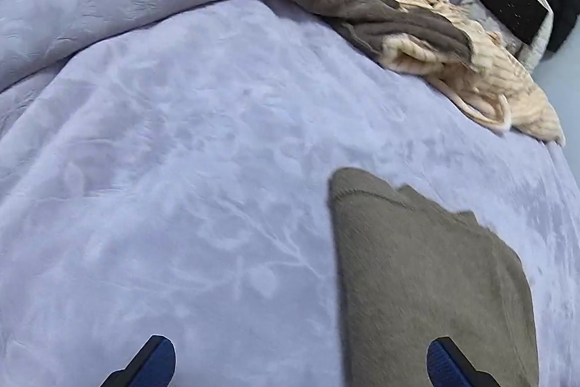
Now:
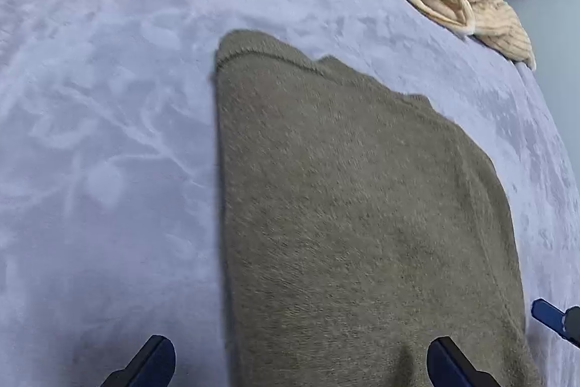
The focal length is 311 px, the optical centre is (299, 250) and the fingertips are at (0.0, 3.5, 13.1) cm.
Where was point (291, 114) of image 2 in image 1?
[388, 242]
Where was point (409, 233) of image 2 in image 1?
[459, 321]
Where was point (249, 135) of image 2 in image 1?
[366, 259]
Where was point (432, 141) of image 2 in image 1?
[475, 250]
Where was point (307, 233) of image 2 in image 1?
[404, 324]
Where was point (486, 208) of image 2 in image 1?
[512, 295]
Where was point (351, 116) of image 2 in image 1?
[423, 238]
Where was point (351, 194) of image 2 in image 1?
[426, 298]
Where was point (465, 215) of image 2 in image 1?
[496, 303]
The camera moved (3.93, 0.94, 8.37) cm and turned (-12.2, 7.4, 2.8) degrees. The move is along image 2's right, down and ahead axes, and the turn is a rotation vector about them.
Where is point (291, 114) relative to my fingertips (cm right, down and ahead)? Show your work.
In image 1: (388, 242)
Lens distortion: too large to triangulate
Depth by eye ~ 14.2 cm
Right of the camera ~ -0.4 cm
Down from the camera ~ -6.7 cm
Offset = (right, down, depth) - fingertips = (-0.4, -6.7, 14.2) - (0.0, 3.5, 13.1) = (-0.4, -10.2, 1.1) cm
Between the fingers? no
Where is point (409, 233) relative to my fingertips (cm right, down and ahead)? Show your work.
In image 1: (459, 321)
Lens distortion: too large to triangulate
Depth by eye ~ 15.2 cm
Right of the camera ~ 5.6 cm
Down from the camera ~ -0.9 cm
Offset = (right, down, depth) - fingertips = (5.6, -0.9, 15.2) - (0.0, 3.5, 13.1) = (5.6, -4.4, 2.1) cm
Between the fingers? no
